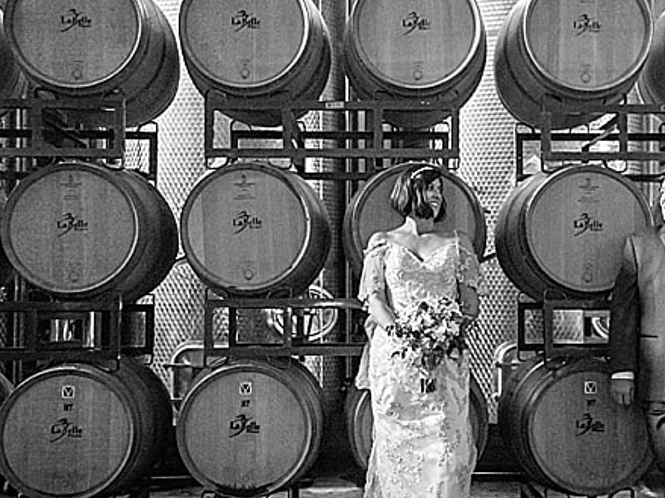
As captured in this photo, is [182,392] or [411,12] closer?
[411,12]

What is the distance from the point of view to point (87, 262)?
4.33 meters

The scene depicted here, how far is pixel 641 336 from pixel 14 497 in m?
3.32

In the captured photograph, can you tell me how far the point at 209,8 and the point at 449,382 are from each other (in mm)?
1641

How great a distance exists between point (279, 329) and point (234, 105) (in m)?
1.53

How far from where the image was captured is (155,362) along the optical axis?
5.90 m

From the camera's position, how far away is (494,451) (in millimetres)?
5868

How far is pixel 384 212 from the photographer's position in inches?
175

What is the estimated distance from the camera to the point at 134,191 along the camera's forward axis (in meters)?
4.37

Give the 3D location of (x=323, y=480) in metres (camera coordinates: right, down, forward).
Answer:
(-0.04, 1.22, 6.09)

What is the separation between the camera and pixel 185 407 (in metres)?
4.37

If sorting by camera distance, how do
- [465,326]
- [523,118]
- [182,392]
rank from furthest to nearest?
[182,392], [523,118], [465,326]

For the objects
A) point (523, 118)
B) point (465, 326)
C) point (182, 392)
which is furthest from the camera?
point (182, 392)

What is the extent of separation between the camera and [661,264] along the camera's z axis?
4.00 metres

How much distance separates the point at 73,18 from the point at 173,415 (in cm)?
174

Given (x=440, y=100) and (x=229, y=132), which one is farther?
(x=229, y=132)

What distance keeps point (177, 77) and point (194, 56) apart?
55cm

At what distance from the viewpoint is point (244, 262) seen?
4347mm

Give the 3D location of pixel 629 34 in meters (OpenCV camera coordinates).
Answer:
(1.11, -0.80, 4.22)

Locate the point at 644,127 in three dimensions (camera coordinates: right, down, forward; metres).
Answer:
(1.58, -0.61, 5.71)

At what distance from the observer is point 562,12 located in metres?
4.25

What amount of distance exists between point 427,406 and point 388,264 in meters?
0.51
